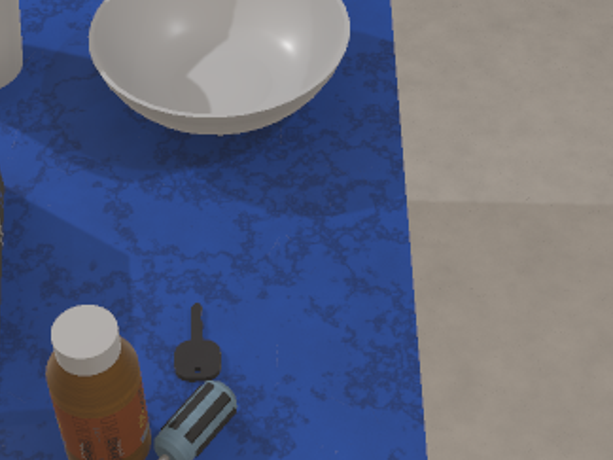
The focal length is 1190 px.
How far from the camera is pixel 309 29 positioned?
0.77m

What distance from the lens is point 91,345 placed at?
1.693 ft

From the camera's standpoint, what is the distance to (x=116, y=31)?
757mm

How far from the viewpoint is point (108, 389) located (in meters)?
0.53

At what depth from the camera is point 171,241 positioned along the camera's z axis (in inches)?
26.74

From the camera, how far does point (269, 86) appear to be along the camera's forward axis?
2.502 feet

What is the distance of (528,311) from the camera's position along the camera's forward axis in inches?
68.90

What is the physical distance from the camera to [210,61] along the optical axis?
0.78 metres
